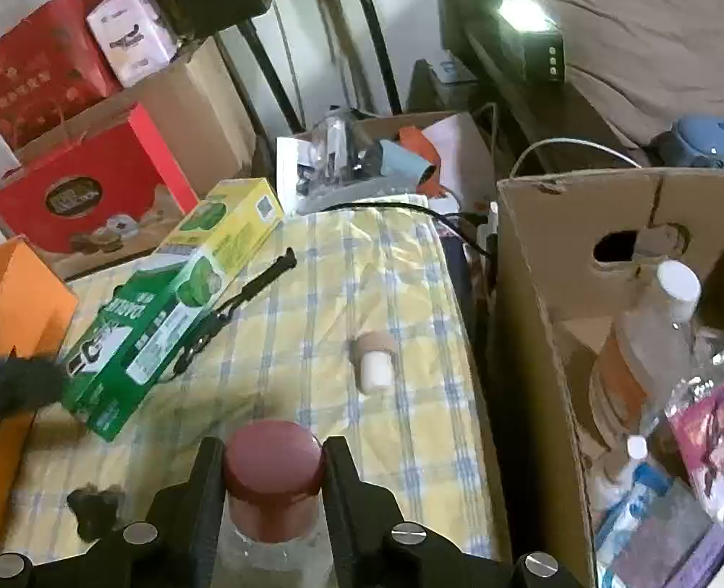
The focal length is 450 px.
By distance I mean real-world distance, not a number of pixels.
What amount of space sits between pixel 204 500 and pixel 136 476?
19.9 cm

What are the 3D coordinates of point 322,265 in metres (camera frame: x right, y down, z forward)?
(-0.029, -0.022, 0.332)

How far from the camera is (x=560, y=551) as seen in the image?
153mm

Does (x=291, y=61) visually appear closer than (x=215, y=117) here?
No

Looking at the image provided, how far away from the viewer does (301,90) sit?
1.017 m

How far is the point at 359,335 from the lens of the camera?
11.04 inches

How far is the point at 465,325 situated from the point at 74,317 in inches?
13.65

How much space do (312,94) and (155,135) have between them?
51.0 centimetres

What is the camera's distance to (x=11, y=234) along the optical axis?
0.613 meters

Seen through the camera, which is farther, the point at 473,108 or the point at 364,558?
the point at 473,108

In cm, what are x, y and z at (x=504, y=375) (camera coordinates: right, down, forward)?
(10.7, 5.7, 31.3)

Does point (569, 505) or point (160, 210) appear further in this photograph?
point (160, 210)

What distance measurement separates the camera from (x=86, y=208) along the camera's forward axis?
24.75 inches

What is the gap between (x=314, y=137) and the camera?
705mm

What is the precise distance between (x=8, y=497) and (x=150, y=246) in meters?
0.552

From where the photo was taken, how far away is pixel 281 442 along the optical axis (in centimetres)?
10.9

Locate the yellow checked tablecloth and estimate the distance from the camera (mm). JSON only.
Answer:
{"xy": [399, 295], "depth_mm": 298}

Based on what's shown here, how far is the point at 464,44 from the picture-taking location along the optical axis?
876mm

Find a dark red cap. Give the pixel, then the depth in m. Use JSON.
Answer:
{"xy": [274, 458], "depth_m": 0.105}

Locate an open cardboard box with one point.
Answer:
[537,259]
